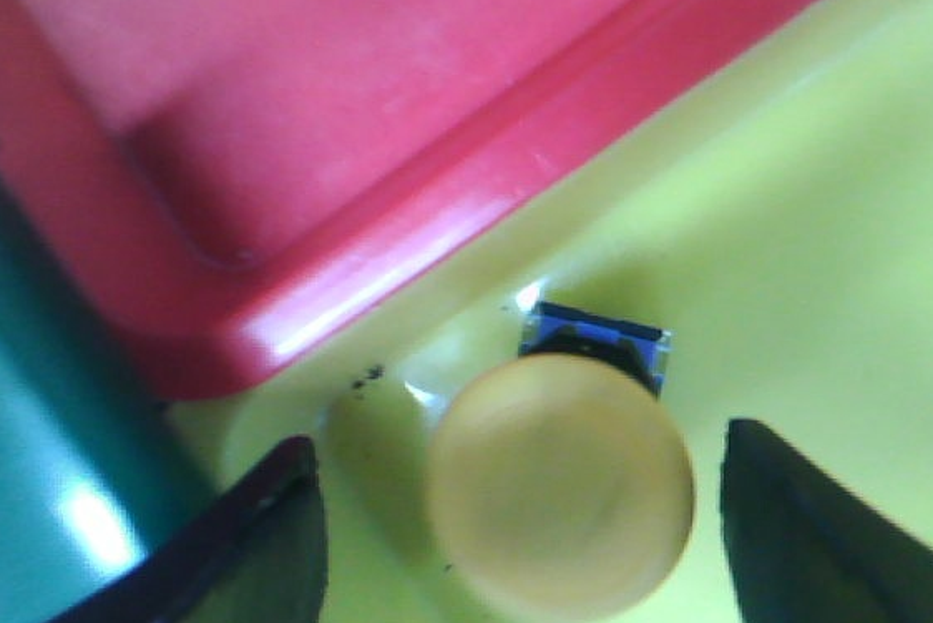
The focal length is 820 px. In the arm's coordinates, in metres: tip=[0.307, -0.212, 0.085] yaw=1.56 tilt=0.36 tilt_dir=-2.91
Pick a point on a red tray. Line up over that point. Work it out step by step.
Red tray: pixel (264, 97)
Where the gripper would land: (533, 492)
Error right in the image ≈ -0.064 m
Error up in the image ≈ 0.070 m
Image right, in the arm's axes = (cos(yaw), sin(yaw)) = (cos(1.56), sin(1.56)) = (0.011, 1.000)
Image up, in the arm's axes = (-sin(yaw), cos(yaw)) = (-1.000, 0.011)
Move = error right * image right + error up * image up = -0.064 * (0.011, 1.000) + 0.070 * (-1.000, 0.011) = (-0.071, -0.063) m
Target = tip + move = (0.307, -0.212) + (-0.071, -0.063) = (0.236, -0.275) m
Distance to move = sqrt((-0.071)^2 + (-0.063)^2) = 0.095 m
Already lined up (within 0.02 m)? 0.095 >= 0.02, so no
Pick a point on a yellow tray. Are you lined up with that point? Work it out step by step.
Yellow tray: pixel (829, 216)
Where the gripper would land: (533, 492)
Error right in the image ≈ 0.059 m
Error up in the image ≈ 0.040 m
Image right, in the arm's axes = (cos(yaw), sin(yaw)) = (cos(1.56), sin(1.56)) = (0.011, 1.000)
Image up, in the arm's axes = (-sin(yaw), cos(yaw)) = (-1.000, 0.011)
Move = error right * image right + error up * image up = 0.059 * (0.011, 1.000) + 0.040 * (-1.000, 0.011) = (-0.039, 0.059) m
Target = tip + move = (0.307, -0.212) + (-0.039, 0.059) = (0.268, -0.153) m
Distance to move = sqrt((-0.039)^2 + 0.059^2) = 0.071 m
Lined up (within 0.02 m)? 0.071 >= 0.02, so no
